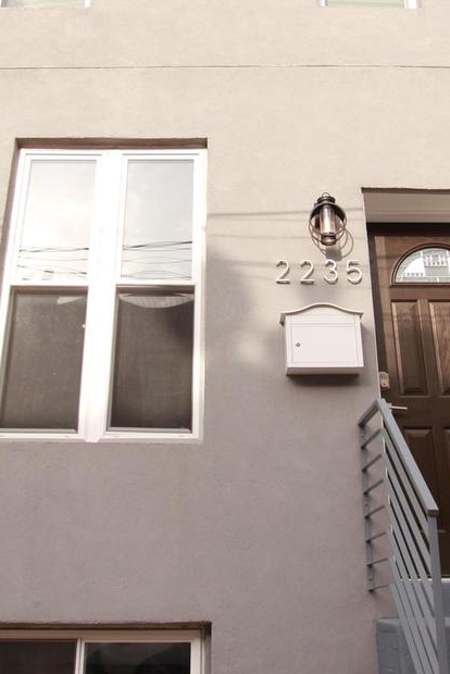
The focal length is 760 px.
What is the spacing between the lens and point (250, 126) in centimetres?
488

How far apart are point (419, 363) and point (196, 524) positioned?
1.69 m

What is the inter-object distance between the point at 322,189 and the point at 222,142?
0.72 m

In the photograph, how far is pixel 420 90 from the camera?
4978 mm

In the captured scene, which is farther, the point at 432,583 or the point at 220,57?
the point at 220,57

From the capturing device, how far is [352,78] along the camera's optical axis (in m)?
4.99

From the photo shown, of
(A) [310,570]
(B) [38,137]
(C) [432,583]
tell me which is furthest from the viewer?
(B) [38,137]

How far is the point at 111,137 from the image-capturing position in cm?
488

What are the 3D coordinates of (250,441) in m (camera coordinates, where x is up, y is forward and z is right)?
(-0.56, 4.29, 0.14)

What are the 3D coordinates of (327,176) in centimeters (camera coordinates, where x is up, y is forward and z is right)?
(104, 477, 66)

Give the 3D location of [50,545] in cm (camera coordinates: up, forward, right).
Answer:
(-107, 410, -92)

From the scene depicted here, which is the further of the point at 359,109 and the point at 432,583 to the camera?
the point at 359,109

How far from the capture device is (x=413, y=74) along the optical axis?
16.5 ft

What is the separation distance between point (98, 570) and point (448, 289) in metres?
2.72

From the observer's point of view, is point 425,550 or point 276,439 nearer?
point 425,550

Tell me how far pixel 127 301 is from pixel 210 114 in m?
1.37

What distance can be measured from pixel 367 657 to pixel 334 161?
9.34ft

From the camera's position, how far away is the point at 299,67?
502cm

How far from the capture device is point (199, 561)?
409cm

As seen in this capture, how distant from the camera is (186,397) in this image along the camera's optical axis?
4.53 metres

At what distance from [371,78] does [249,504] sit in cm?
290

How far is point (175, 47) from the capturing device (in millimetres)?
5076

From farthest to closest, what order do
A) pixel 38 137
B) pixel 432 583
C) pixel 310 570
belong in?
pixel 38 137, pixel 310 570, pixel 432 583
